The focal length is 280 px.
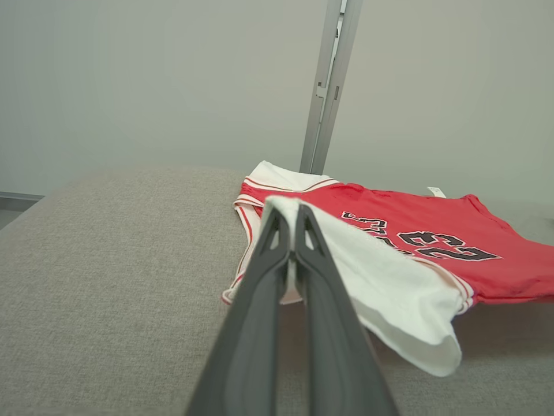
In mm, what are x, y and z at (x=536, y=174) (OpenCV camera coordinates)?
(839, -108, 859)

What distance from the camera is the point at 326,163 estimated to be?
2.727 ft

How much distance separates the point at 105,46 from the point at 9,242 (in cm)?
57.6

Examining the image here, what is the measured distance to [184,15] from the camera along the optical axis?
634 millimetres

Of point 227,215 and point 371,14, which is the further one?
point 371,14

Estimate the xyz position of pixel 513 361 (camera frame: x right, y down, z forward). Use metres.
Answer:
(0.213, 0.138, 0.243)

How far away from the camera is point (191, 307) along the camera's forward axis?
251 millimetres

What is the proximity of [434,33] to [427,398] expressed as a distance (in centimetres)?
77.9

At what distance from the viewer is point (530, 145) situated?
809 mm

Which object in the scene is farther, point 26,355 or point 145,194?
point 145,194

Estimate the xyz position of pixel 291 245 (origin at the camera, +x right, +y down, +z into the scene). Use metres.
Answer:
(0.004, 0.011, 0.084)

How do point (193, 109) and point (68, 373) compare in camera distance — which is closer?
point (68, 373)

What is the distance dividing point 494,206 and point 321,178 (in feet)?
1.120

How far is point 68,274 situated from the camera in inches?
10.56

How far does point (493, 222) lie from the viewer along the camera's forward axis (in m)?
0.439

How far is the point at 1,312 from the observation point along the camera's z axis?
22.8 cm

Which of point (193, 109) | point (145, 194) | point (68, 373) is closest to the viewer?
point (68, 373)

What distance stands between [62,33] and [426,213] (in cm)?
88.9

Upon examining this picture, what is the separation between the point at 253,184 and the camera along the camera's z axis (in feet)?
1.390

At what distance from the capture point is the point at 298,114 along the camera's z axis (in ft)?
2.492

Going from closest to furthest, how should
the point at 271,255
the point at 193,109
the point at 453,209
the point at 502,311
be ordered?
the point at 271,255 < the point at 502,311 < the point at 453,209 < the point at 193,109

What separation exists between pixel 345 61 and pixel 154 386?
746 mm

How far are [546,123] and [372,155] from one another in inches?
20.67
